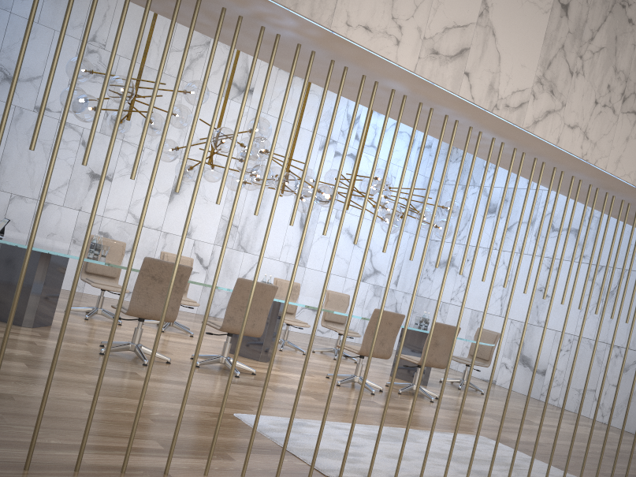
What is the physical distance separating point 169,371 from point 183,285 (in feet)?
2.73

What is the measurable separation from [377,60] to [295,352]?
6.84 metres

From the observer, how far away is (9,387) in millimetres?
4678

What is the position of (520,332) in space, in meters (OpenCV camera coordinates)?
(3.72, 1.72, 12.71)

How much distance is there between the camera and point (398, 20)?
3945 millimetres

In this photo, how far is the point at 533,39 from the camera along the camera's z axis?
4.59 meters

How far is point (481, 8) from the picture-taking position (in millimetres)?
4294

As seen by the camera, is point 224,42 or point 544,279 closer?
point 224,42

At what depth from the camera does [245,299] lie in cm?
716

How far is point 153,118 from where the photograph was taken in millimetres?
8197

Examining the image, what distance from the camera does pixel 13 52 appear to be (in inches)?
402

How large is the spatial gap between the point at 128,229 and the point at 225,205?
1.77 m

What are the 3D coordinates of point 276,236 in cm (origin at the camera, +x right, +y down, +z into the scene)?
(-77, -4, 1297)

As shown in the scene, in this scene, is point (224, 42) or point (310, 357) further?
point (310, 357)

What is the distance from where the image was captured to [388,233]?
174 inches

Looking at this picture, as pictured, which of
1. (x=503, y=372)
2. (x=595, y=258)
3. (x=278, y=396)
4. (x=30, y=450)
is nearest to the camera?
(x=30, y=450)

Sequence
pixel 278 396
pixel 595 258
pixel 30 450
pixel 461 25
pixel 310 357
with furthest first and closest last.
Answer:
pixel 595 258
pixel 310 357
pixel 278 396
pixel 461 25
pixel 30 450

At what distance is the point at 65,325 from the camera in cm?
335

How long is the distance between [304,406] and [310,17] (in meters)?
3.92

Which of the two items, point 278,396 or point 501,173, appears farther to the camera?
point 501,173

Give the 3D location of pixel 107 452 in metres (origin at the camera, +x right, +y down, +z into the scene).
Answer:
(-1.16, 1.18, 3.85)

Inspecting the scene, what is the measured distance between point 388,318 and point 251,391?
2.27m

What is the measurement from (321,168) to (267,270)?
897cm
